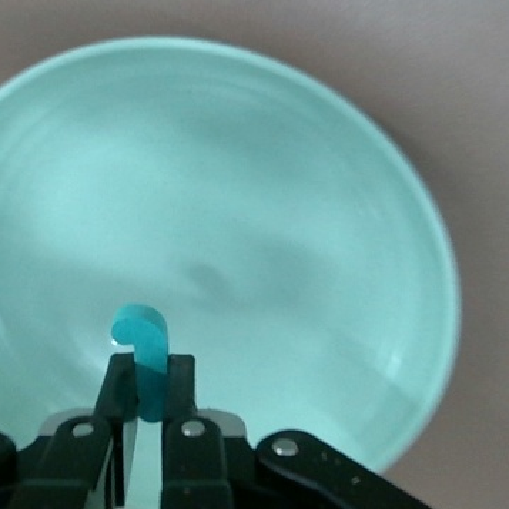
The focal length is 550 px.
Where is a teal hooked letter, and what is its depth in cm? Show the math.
Location: (143, 345)
Opposite edges: (137, 305), (146, 421)
Size in pixels = √((146 - 137)² + (421 - 305)²) = 116 px
Physical size ≈ 3.2 cm
Depth = focal length × physical size / size in pixels = 550 × 3.2 / 116 = 15.2 cm
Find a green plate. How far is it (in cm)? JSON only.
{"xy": [66, 156], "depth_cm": 20.7}
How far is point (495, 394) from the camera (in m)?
0.22
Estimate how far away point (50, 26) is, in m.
0.20
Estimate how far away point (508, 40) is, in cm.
17.5
